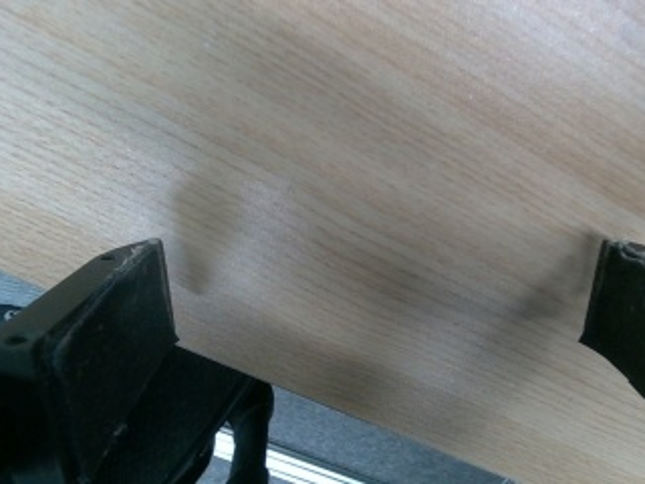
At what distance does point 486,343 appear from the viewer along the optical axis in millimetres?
110

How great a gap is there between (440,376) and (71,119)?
0.11 meters

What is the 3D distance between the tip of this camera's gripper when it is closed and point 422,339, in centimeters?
1.9

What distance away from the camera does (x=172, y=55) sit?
9.0 centimetres

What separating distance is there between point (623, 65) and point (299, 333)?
93mm

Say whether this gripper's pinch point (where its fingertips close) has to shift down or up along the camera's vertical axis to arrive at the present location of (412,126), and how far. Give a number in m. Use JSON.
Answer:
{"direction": "up", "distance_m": 0.033}

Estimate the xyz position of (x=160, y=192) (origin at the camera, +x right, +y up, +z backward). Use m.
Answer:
(-0.037, 0.011, -0.103)

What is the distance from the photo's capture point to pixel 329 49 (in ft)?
0.28

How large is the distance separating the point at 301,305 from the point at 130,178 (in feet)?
0.16

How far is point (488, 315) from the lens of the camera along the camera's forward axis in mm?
107

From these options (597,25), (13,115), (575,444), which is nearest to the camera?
(597,25)

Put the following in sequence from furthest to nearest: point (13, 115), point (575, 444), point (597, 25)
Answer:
point (575, 444), point (13, 115), point (597, 25)

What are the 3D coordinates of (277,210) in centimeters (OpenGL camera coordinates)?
(-1.0, 0.7, -10.1)

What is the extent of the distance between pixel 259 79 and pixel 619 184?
8.0 cm

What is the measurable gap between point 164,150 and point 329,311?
0.05 meters

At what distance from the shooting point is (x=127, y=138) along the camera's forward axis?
0.322 ft

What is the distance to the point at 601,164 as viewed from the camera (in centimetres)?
8.8

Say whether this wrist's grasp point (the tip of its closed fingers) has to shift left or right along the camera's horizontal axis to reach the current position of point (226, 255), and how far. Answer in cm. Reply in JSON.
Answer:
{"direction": "left", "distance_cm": 4.0}

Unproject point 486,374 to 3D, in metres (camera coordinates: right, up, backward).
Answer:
(0.044, -0.036, -0.114)

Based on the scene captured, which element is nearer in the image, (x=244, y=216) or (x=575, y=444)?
(x=244, y=216)

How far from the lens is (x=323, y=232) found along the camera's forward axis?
0.10 m

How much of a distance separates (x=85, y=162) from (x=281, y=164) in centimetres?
4.4

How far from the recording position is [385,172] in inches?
3.73

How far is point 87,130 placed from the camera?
98 mm

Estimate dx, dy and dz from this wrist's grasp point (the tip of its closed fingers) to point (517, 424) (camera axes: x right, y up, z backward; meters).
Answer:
(0.039, -0.044, -0.010)

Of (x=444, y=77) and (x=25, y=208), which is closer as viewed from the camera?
(x=444, y=77)

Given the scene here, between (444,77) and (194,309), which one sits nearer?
(444,77)
